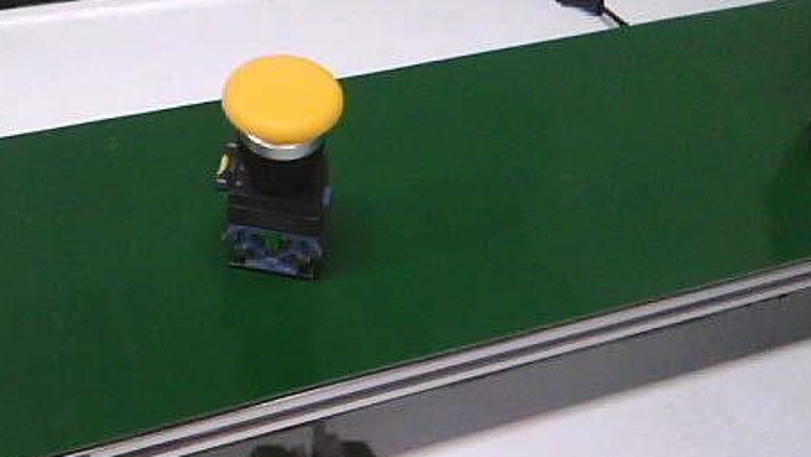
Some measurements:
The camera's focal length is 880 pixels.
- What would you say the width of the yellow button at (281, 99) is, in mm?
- 36 millimetres
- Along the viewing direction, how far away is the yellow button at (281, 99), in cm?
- 26 centimetres
